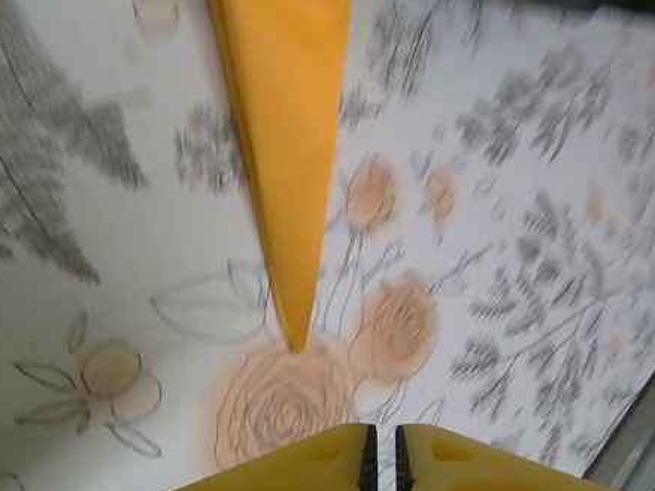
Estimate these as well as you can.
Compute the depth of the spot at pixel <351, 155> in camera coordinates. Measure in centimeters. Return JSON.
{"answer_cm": 14}
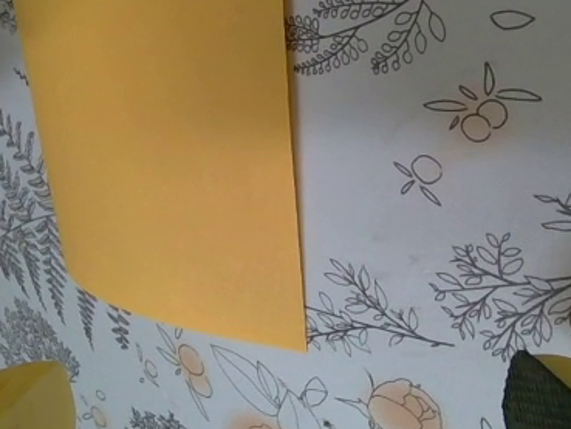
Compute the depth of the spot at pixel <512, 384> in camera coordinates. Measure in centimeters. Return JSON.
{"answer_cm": 9}
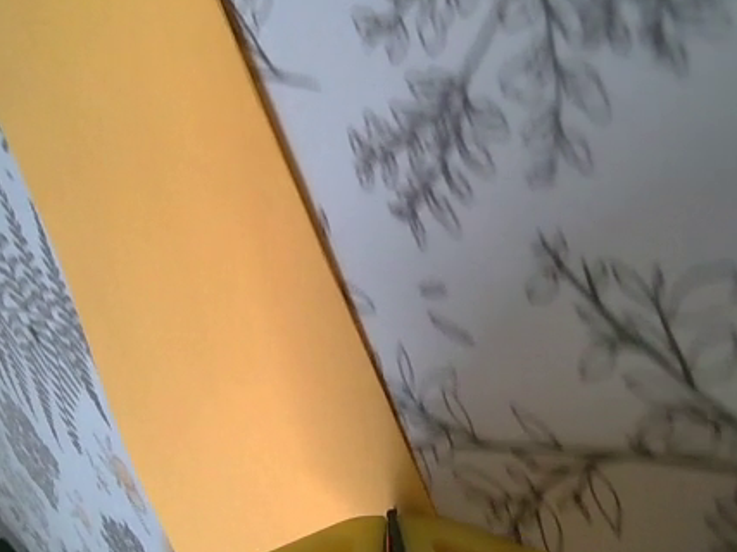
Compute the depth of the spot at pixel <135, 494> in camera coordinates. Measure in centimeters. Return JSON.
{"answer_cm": 19}
